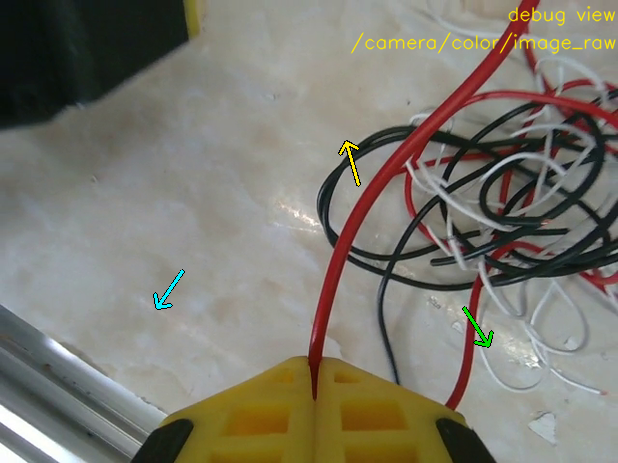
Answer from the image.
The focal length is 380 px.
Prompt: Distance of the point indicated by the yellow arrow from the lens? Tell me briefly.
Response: I'd say 197 millimetres.

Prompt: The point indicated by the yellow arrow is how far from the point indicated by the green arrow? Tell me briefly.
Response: Best guess: 125 millimetres.

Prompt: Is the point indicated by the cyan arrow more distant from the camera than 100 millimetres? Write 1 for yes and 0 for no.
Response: 1

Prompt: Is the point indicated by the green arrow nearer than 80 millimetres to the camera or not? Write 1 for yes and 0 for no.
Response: 0

